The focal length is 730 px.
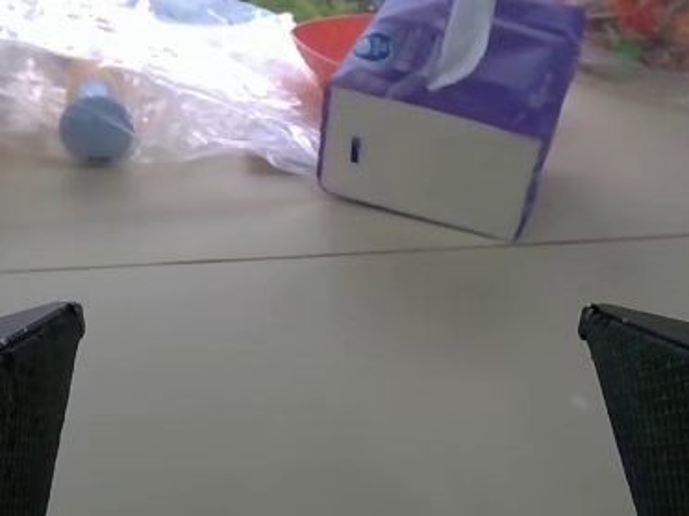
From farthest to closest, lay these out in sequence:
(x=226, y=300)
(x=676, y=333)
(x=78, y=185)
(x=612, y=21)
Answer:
(x=612, y=21)
(x=78, y=185)
(x=226, y=300)
(x=676, y=333)

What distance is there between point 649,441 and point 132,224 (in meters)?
0.230

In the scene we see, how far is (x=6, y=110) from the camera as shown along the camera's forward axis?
0.296 metres

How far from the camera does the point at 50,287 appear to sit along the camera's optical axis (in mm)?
240

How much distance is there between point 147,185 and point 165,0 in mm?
131

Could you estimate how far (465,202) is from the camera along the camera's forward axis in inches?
11.62

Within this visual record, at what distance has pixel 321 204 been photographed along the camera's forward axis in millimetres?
311

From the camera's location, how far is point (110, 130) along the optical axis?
306 millimetres

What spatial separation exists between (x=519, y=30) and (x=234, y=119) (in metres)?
0.125

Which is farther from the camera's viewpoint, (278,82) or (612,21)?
(612,21)

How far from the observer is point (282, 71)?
35.3 cm

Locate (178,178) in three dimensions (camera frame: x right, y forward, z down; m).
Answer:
(-0.074, 0.318, -0.035)

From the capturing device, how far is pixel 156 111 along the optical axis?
31.1 cm

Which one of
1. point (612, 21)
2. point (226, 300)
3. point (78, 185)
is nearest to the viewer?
point (226, 300)

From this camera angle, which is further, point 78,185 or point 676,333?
point 78,185

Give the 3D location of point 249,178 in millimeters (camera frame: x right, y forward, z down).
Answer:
(-43, 324, -35)

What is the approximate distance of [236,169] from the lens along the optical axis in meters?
0.331

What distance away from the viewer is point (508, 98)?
27.3 cm

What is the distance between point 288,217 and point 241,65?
9.2 cm

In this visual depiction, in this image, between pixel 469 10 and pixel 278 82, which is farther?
pixel 278 82

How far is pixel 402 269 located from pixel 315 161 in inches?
2.81

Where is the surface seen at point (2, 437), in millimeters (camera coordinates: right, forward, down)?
(-35, 71, 18)
